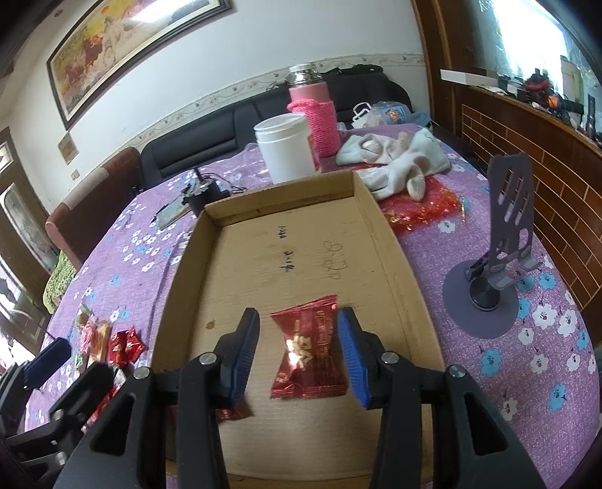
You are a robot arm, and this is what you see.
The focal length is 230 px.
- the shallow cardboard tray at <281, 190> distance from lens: 278 mm
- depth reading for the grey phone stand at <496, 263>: 109 mm
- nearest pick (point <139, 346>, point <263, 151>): point <139, 346>
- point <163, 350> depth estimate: 164 mm
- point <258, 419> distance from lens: 134 mm
